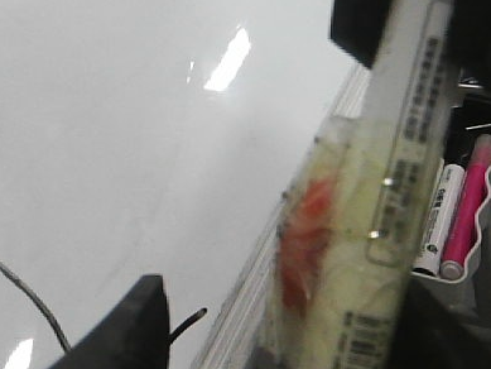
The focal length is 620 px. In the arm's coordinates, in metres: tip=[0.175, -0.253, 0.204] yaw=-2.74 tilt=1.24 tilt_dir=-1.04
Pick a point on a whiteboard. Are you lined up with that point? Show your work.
Whiteboard: at (62, 54)
Where the gripper would land, going straight down: (280, 329)
Error right in the image ≈ -0.094 m
Error up in the image ≈ 0.149 m
Image right, in the arm's axes = (cos(yaw), sin(yaw)) = (cos(-2.74), sin(-2.74)) = (-0.920, -0.391)
Image up, in the arm's axes = (-sin(yaw), cos(yaw)) = (0.391, -0.920)
Move = error right · image right + error up · image up = -0.094 · (-0.920, -0.391) + 0.149 · (0.391, -0.920) = (0.145, -0.100) m
New position = tip + move = (0.175, -0.253) + (0.145, -0.100) = (0.320, -0.353) m
Length of the move = √(0.145² + (-0.100)²) = 0.176 m
Lined up (within 0.02 m)? 0.176 ≥ 0.02, so no
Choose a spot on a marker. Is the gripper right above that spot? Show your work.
Marker: at (442, 220)
Where the gripper would land, going straight down: (280, 329)
Error right in the image ≈ 0.038 m
Error up in the image ≈ 0.230 m
Image right, in the arm's axes = (cos(yaw), sin(yaw)) = (cos(-2.74), sin(-2.74)) = (-0.920, -0.391)
Image up, in the arm's axes = (-sin(yaw), cos(yaw)) = (0.391, -0.920)
Move = error right · image right + error up · image up = 0.038 · (-0.920, -0.391) + 0.230 · (0.391, -0.920) = (0.055, -0.226) m
New position = tip + move = (0.175, -0.253) + (0.055, -0.226) = (0.230, -0.479) m
Length of the move = √(0.055² + (-0.226)²) = 0.233 m
Lined up (within 0.02 m)? 0.233 ≥ 0.02, so no
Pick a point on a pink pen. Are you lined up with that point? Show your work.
Pink pen: at (466, 206)
Where the gripper would land, going straight down: (280, 329)
Error right in the image ≈ 0.057 m
Error up in the image ≈ 0.240 m
Image right, in the arm's axes = (cos(yaw), sin(yaw)) = (cos(-2.74), sin(-2.74)) = (-0.920, -0.391)
Image up, in the arm's axes = (-sin(yaw), cos(yaw)) = (0.391, -0.920)
Move = error right · image right + error up · image up = 0.057 · (-0.920, -0.391) + 0.240 · (0.391, -0.920) = (0.041, -0.243) m
New position = tip + move = (0.175, -0.253) + (0.041, -0.243) = (0.216, -0.496) m
Length of the move = √(0.041² + (-0.243)²) = 0.246 m
Lined up (within 0.02 m)? 0.246 ≥ 0.02, so no
